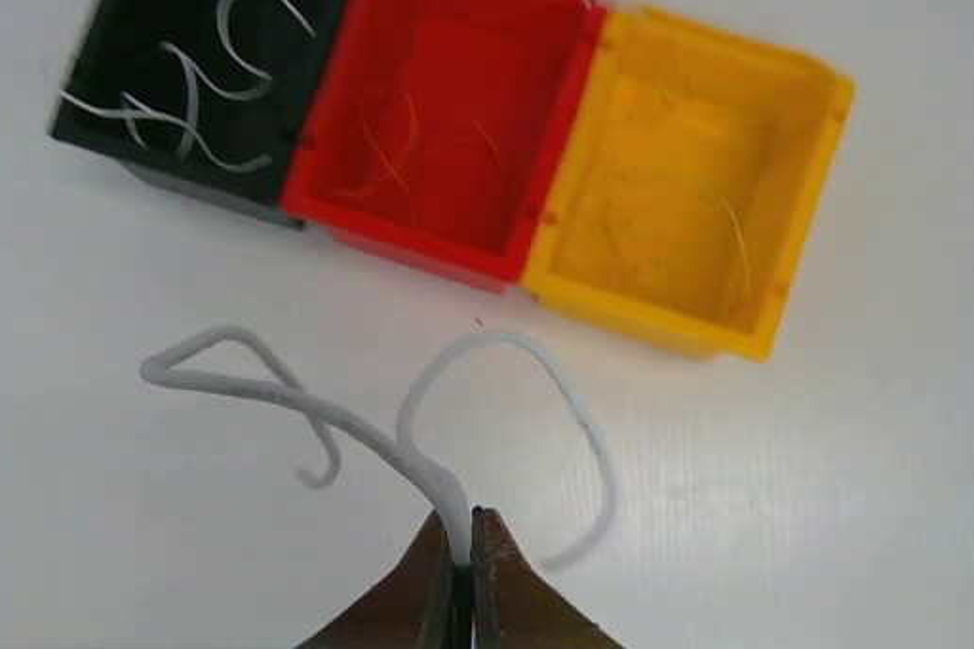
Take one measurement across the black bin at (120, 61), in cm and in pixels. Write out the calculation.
True span ≈ 11.8 cm
Edge pixels: (79, 46), (312, 96)
Apparent span = √((312 − 79)² + (96 − 46)²) = 238 px
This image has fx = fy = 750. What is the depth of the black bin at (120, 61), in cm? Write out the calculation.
Distance = focal length × true span ÷ apparent span = 750 × 11.8 ÷ 238 = 37.2 cm
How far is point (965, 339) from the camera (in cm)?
41.1
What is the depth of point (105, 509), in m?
0.426
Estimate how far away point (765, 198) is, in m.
0.399
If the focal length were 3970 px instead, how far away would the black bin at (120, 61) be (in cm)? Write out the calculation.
Distance = focal length × true span ÷ apparent span = 3970 × 11.8 ÷ 238 = 196.8 cm
